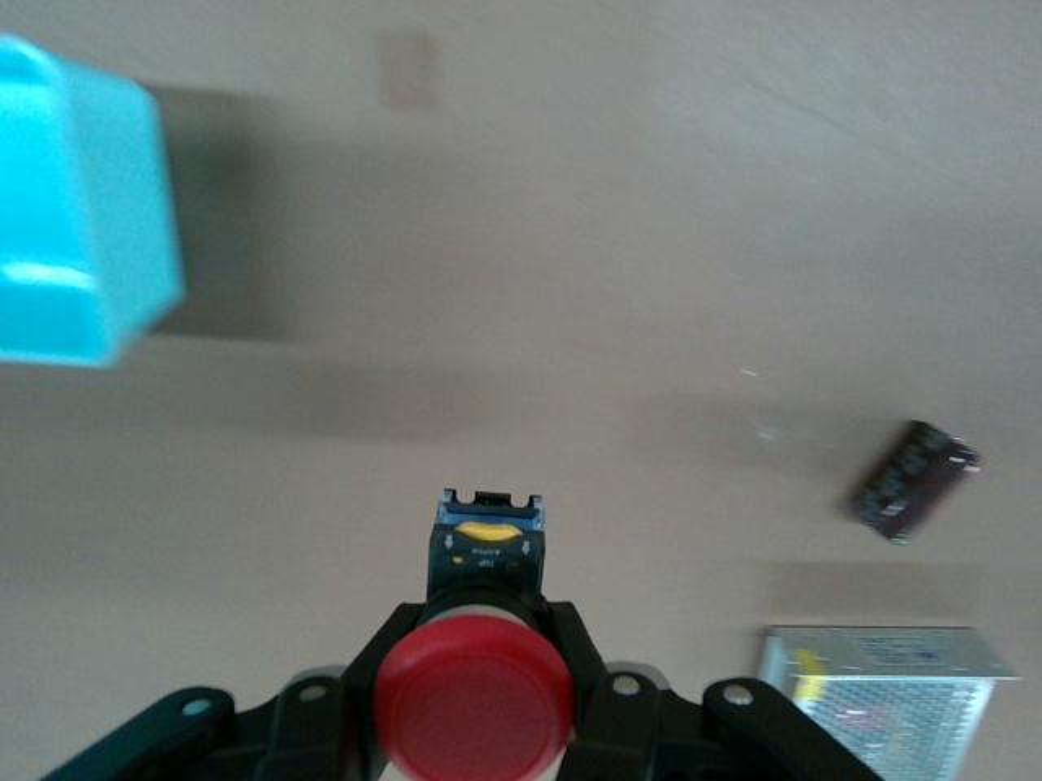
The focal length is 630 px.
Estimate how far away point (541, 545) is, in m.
0.160
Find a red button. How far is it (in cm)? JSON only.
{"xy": [476, 703], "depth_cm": 11.5}
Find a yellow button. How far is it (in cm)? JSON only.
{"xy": [490, 532], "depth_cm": 15.7}
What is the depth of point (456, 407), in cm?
32.3
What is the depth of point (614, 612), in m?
0.378
